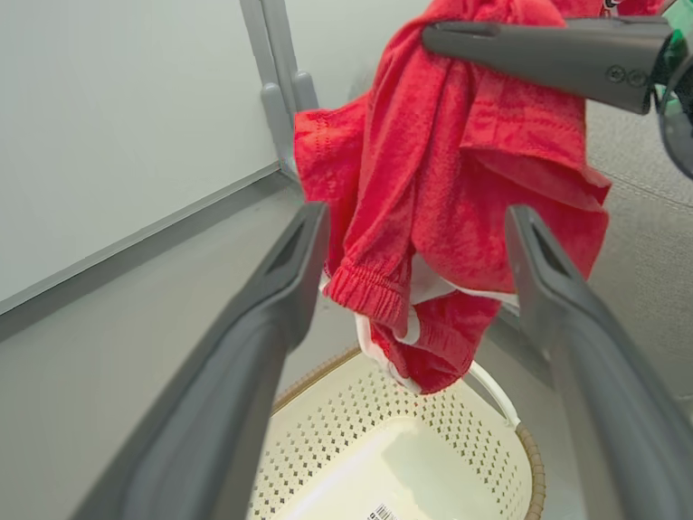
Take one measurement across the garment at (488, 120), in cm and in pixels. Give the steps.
True size ≈ 11.5 cm
Endpoints: (405, 24), (600, 250)
Size in the image = √((600 − 405)² + (250 − 24)²) = 298 px
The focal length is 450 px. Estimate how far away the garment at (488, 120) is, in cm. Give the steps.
Depth = focal length × true size / size in the image = 450 × 11.5 / 298 = 17.4 cm
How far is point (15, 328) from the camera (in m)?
0.683
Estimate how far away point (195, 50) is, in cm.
68.9
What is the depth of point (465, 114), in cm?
17.0
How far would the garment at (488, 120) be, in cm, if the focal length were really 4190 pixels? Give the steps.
Depth = focal length × true size / size in the image = 4190 × 11.5 / 298 = 161.7 cm
